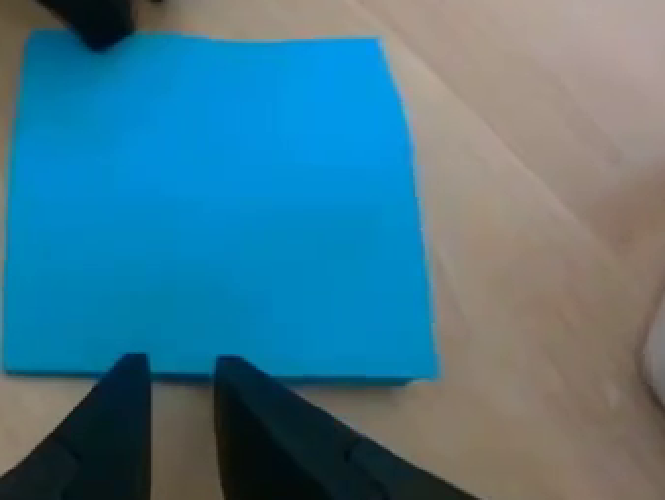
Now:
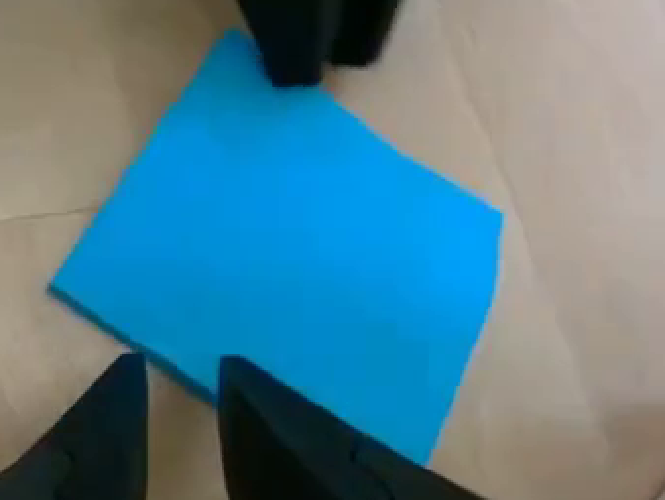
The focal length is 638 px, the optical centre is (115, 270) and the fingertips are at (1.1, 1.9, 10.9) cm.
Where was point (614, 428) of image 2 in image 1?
[601, 215]
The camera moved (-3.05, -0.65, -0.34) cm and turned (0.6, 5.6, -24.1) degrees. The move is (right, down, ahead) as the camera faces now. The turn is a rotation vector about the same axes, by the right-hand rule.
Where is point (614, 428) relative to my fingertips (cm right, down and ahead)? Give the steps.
Same point in image 1: (601, 215)
Lens distortion: small
Corrected for the turn = (601, 215) rotated by (-0.6, -5.6, 24.1) degrees = (491, 403)
Disparity in x = 491 − 614 = -123 px
Pixels from centre = 491 − 115 = 376 px
Depth = (focal length × move right − pixels from centre × move ahead) / disparity = (638 × (-3.05) − 376 × (-0.34)) / (-123) = (-1945.9 − (-127.84)) / (-123) = -1818.06 / (-123) = 14.8 cm
Right of the camera ≈ 11.8 cm
Down from the camera ≈ 3.7 cm
From the fingertips = (right, down, depth) − fingertips = (11.8, 3.7, 14.8) − (1.1, 1.9, 10.9) = (10.7, 1.8, 3.9) cm
Between the fingers? no
